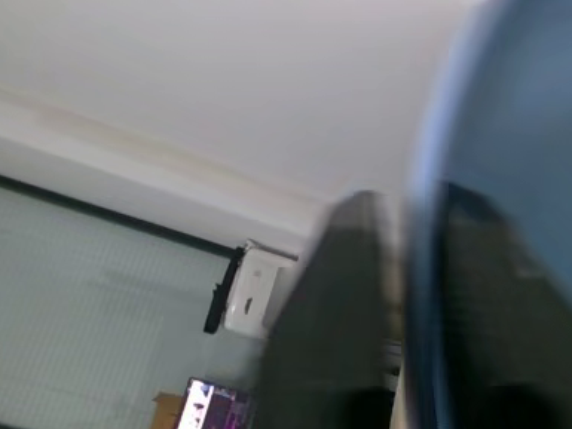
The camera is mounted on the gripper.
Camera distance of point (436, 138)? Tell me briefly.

It's about 3.4 inches away.

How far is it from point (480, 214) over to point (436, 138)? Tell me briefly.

They're about 0.6 inches apart.

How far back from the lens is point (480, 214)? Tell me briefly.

Roughly 3.0 inches from the viewpoint.

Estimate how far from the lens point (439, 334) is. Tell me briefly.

2.8 inches, roughly.

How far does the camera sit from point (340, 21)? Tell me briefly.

Close to 35.9 inches.

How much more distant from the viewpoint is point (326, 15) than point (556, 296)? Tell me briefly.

It's 33.1 inches farther away.

